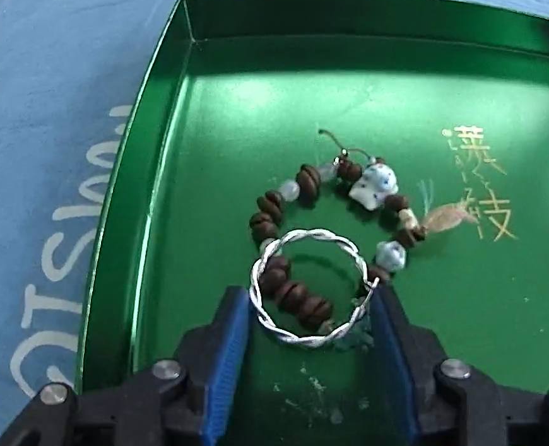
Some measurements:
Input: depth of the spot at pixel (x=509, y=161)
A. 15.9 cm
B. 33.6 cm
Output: A.
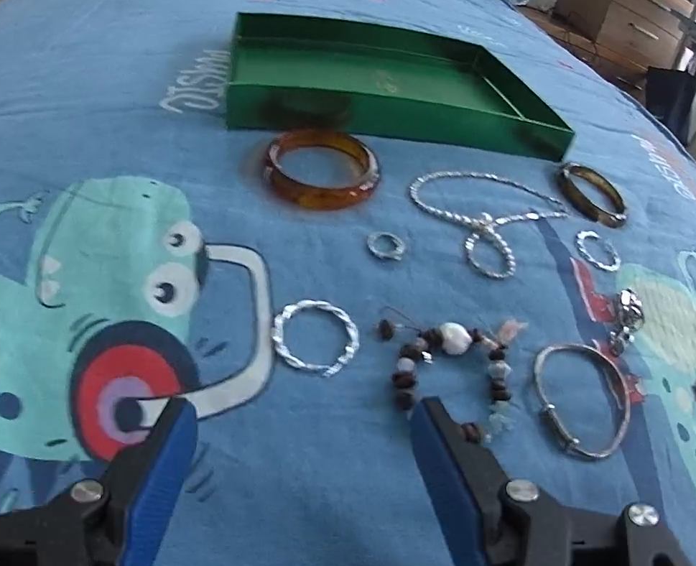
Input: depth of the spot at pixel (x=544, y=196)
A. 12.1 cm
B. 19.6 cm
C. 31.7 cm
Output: C.
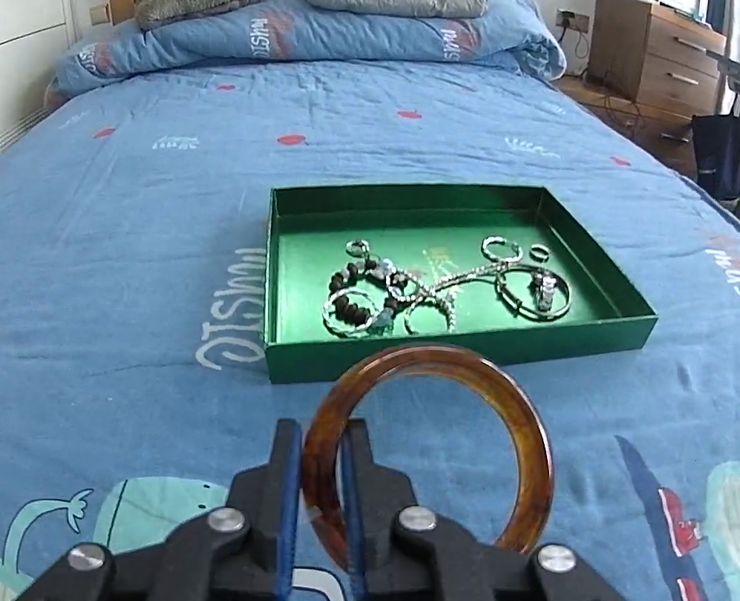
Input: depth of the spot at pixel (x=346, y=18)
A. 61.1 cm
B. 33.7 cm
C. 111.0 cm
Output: C.
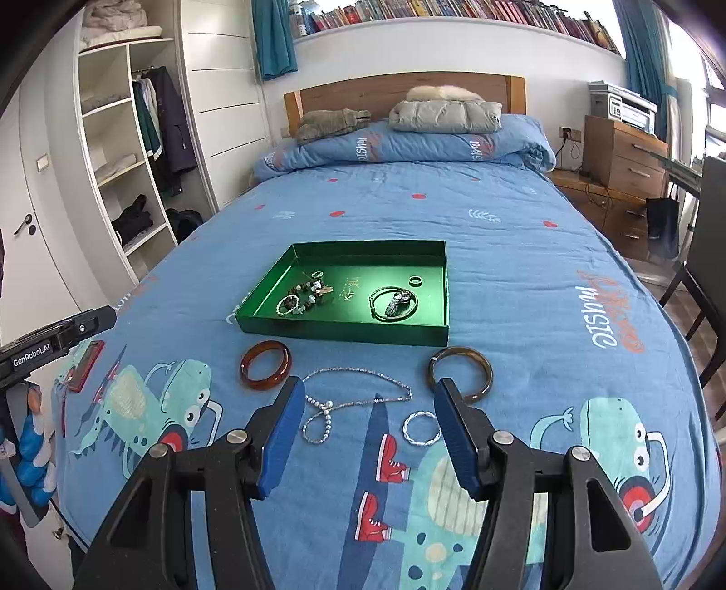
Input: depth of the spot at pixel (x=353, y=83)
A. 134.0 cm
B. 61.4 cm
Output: A.
